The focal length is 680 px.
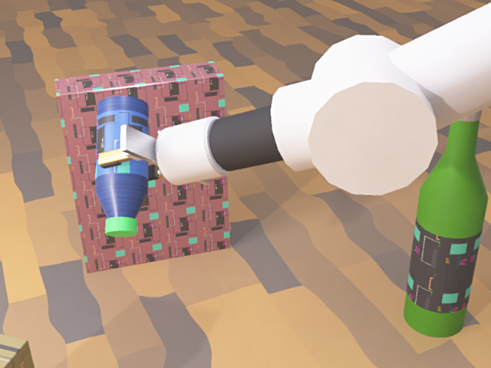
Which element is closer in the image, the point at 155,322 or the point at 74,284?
the point at 155,322

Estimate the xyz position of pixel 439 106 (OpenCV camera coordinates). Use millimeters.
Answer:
(148, -59, 517)

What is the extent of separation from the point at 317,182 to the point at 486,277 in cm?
33.8

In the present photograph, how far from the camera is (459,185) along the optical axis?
0.74 meters

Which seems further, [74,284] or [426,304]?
[74,284]

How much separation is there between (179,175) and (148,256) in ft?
1.25

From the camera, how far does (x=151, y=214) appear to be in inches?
37.14

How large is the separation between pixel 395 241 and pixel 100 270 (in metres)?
0.44

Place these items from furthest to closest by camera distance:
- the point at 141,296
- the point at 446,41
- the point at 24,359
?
the point at 141,296 > the point at 24,359 > the point at 446,41

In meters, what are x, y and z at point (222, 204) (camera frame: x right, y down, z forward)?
(-0.033, 0.029, 0.967)

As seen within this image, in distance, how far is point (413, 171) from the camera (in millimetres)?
519

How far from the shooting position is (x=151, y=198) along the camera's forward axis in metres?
0.93

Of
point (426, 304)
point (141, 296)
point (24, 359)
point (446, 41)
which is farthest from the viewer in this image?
point (141, 296)

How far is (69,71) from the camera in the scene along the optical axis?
1651 millimetres

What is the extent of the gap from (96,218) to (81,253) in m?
0.11

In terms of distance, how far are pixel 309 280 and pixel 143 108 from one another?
385mm

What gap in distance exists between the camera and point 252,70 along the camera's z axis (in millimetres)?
1634

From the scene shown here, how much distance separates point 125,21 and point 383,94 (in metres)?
1.63

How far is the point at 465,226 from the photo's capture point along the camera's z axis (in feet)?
2.48

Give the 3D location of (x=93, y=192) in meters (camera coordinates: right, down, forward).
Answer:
(-0.202, 0.011, 0.902)

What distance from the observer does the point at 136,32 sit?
190.5 centimetres

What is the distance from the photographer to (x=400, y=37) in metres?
1.83
